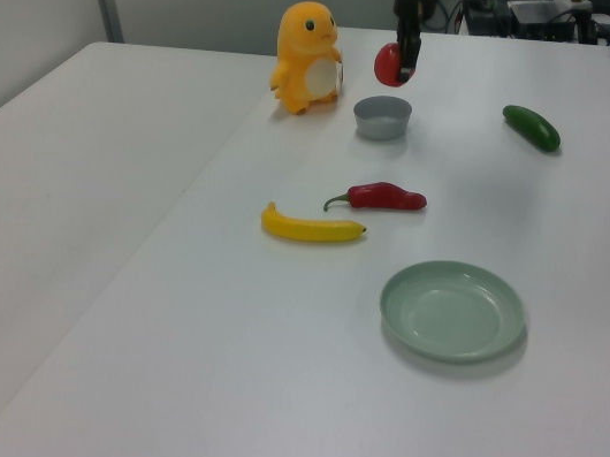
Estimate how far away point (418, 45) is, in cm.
125.1
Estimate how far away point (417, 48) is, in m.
1.257
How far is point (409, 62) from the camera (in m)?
1.285
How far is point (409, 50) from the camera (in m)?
1.260
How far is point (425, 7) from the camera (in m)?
1.235
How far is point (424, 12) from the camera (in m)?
1.241
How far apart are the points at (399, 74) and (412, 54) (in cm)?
6.7
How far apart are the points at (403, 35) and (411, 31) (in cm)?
2.5
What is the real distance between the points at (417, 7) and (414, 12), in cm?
0.9
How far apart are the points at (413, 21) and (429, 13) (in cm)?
3.1
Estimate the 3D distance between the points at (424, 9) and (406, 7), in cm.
3.0
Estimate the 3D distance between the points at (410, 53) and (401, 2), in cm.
9.0
